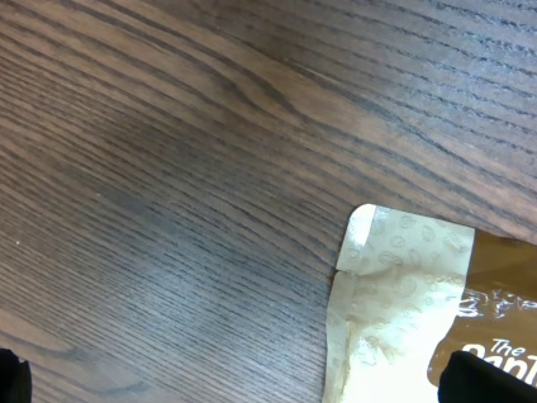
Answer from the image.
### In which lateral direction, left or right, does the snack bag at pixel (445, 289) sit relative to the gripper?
Right.

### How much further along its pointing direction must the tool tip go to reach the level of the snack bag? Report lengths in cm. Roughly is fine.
6cm.

